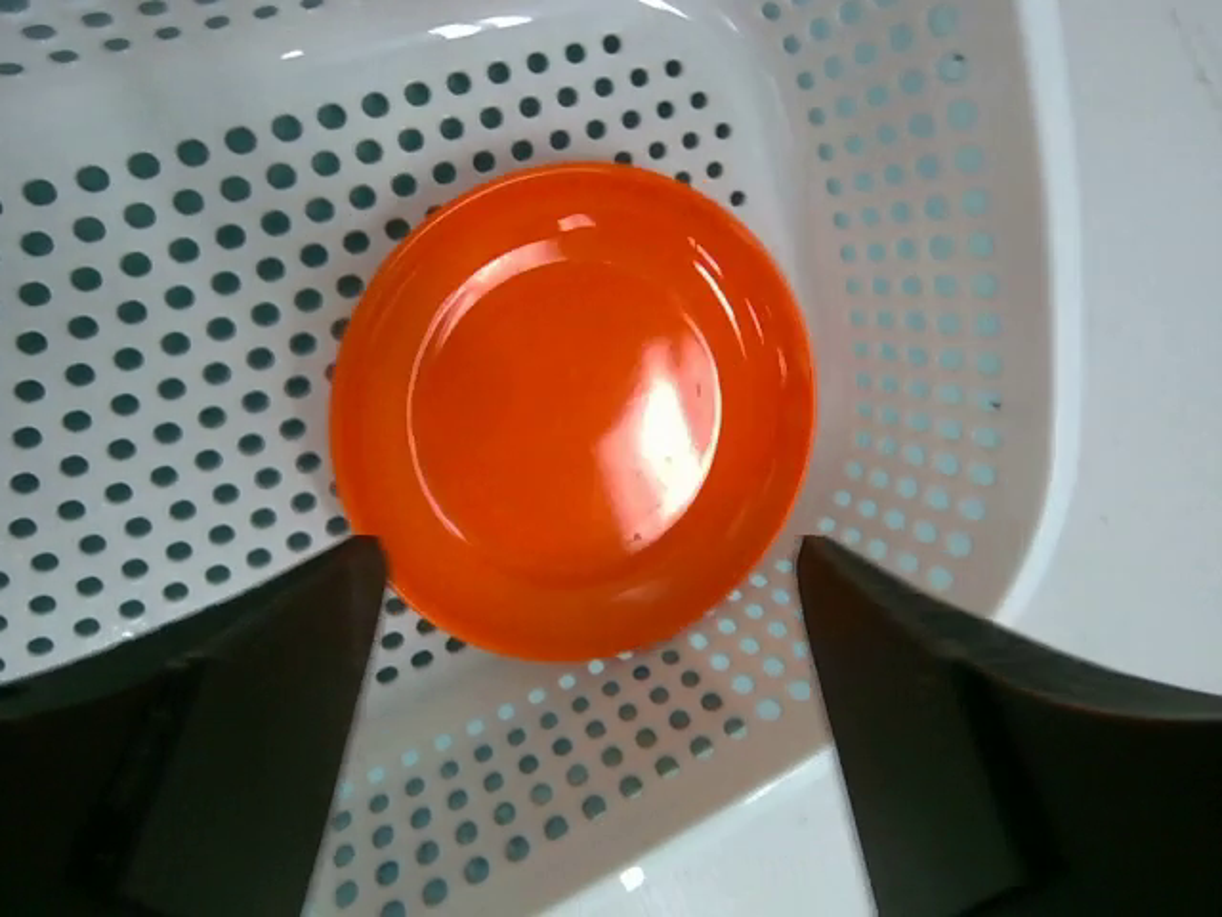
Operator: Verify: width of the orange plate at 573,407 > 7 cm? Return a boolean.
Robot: true
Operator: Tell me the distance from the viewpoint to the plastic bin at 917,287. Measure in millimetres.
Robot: about 225 mm
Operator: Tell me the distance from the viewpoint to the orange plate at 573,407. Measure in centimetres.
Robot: about 22.0 cm
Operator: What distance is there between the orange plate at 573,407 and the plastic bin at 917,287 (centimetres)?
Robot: about 11.0 cm
